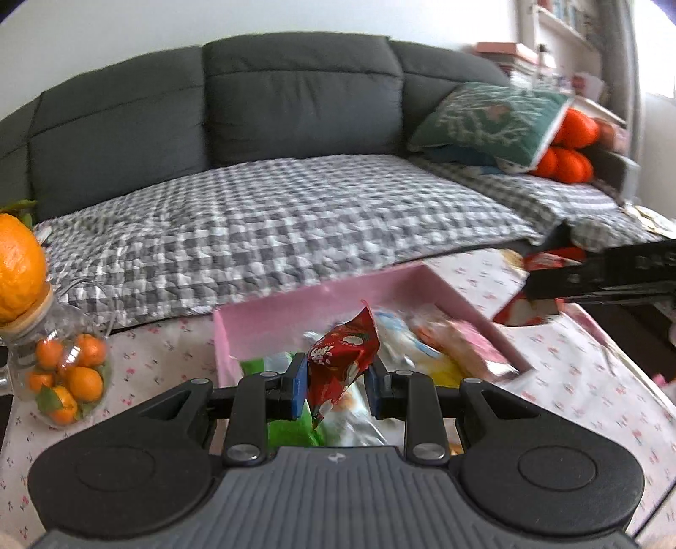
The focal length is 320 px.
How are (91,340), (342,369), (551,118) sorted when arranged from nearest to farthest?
1. (342,369)
2. (91,340)
3. (551,118)

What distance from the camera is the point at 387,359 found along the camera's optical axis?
0.888 ft

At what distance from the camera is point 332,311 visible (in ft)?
1.172

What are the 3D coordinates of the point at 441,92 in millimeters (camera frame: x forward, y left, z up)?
(858, -354, 645)

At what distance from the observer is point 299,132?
75.0 centimetres

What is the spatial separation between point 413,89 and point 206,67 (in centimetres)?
64.6

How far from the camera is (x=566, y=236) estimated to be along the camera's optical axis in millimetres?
550

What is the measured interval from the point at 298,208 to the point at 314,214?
0.030m

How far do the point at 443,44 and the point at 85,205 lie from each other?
1441mm

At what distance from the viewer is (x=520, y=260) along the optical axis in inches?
18.16

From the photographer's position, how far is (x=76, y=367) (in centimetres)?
23.7

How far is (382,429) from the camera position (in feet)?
0.730

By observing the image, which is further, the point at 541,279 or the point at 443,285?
the point at 443,285

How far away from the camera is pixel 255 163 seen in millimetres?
720

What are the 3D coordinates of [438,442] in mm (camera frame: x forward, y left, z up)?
(63, -24, -36)

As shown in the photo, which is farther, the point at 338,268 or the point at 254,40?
the point at 254,40

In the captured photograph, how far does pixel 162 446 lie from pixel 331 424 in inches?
7.23

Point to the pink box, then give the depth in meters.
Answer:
[296,313], 0.342 meters
